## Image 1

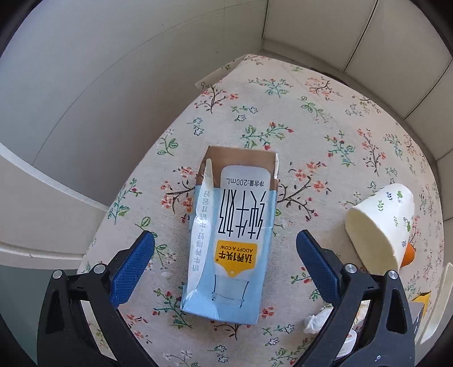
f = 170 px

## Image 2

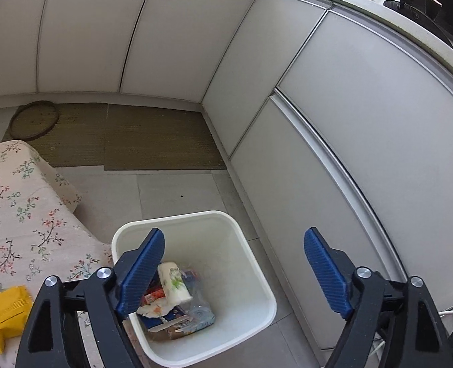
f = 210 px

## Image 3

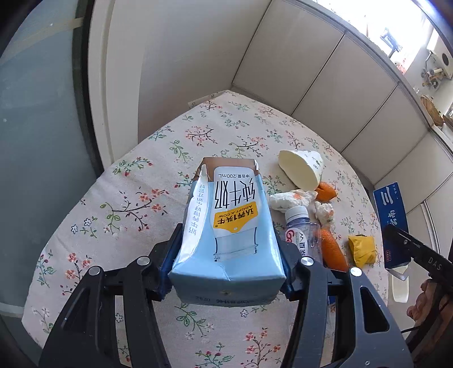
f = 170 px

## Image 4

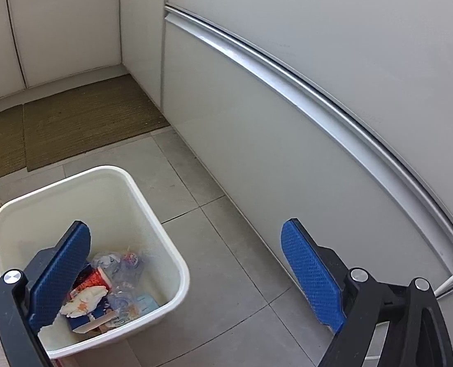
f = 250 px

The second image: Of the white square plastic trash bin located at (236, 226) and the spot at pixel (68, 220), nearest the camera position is the spot at pixel (68, 220).
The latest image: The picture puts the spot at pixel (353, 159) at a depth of 277mm.
